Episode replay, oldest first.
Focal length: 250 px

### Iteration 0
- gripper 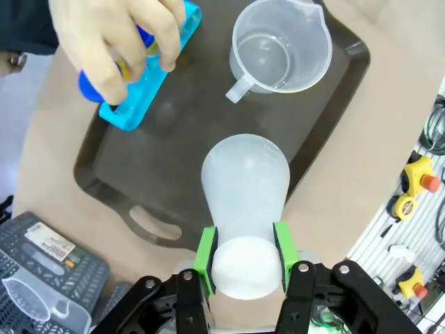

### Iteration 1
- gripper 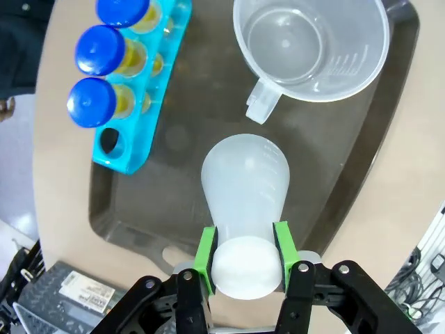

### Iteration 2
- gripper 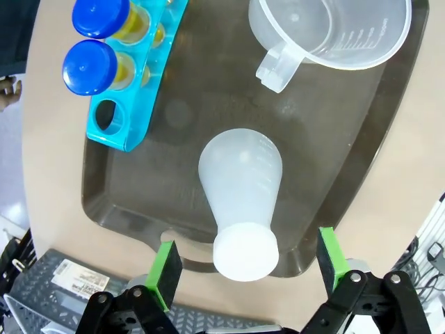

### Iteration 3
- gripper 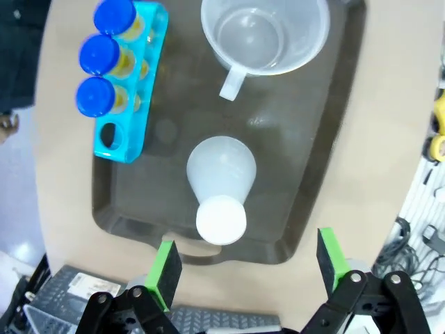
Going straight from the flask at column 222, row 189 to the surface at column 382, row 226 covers 0.321 meters.
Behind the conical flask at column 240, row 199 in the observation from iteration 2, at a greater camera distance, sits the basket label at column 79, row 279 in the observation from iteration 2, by 0.151 meters.
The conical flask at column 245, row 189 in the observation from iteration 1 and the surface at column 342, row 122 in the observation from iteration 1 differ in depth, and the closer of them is the conical flask at column 245, row 189 in the observation from iteration 1.
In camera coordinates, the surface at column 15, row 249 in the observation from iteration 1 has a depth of 1.668 meters.
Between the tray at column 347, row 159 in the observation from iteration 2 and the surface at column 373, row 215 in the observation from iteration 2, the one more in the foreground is the tray at column 347, row 159 in the observation from iteration 2.
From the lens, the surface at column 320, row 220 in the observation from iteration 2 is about 0.282 meters away.
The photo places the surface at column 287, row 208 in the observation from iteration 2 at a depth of 0.287 meters.
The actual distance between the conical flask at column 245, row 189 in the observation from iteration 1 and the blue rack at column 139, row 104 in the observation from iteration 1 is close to 0.113 meters.
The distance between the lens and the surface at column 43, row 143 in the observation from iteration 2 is 0.266 meters.
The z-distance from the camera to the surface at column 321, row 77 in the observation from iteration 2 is 0.223 meters.
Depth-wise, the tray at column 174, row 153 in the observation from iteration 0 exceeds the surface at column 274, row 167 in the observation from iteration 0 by 0.137 meters.
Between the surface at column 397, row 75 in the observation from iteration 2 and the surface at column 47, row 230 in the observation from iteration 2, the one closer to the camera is the surface at column 397, row 75 in the observation from iteration 2.
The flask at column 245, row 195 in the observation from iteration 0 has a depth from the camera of 0.171 meters.
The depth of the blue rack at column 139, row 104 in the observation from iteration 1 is 0.200 meters.
